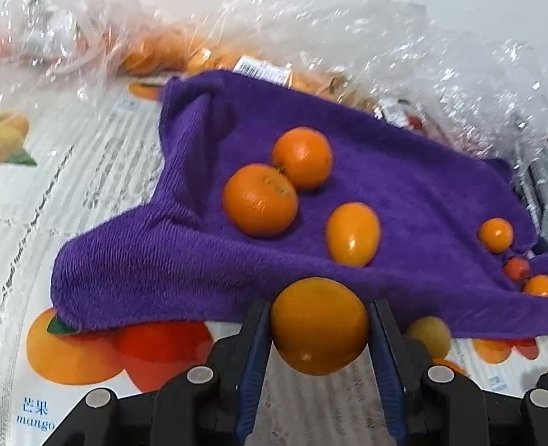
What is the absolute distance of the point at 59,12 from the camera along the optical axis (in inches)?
8.55

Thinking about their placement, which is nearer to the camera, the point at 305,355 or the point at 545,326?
the point at 305,355

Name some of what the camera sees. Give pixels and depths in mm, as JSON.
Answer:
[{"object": "large orange", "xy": [319, 324], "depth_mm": 104}, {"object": "oval orange fruit", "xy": [353, 234], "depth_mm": 188}]

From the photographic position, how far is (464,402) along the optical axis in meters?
0.06

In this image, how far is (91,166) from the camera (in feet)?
0.65

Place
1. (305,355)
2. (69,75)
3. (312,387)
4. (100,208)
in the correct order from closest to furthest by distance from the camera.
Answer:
(305,355)
(312,387)
(100,208)
(69,75)

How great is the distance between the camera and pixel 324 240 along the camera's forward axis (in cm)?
21.0

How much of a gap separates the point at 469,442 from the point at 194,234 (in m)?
0.12

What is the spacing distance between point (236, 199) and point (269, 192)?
18 mm

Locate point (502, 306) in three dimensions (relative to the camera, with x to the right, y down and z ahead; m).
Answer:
(0.140, 0.053, 0.177)

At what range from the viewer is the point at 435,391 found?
6.7 centimetres

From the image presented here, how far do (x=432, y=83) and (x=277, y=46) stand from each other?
0.20 meters

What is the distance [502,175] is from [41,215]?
44.9 cm

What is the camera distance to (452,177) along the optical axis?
1.106 feet

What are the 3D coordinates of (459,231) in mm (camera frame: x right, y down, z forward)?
(156, 8, 264)

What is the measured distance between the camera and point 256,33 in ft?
1.11

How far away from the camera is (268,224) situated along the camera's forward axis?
183 mm

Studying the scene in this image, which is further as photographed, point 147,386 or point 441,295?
point 441,295
